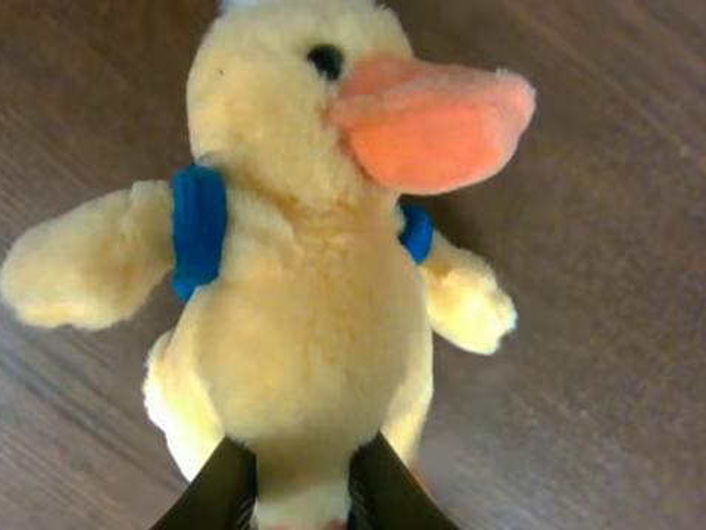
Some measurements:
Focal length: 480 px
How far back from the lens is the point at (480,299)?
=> It's 126 mm away.
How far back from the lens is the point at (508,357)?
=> It's 144 mm away.
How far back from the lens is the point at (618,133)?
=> It's 143 mm away.
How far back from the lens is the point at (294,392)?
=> It's 81 mm away.
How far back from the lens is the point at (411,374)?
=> It's 91 mm away.
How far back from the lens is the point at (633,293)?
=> It's 146 mm away.
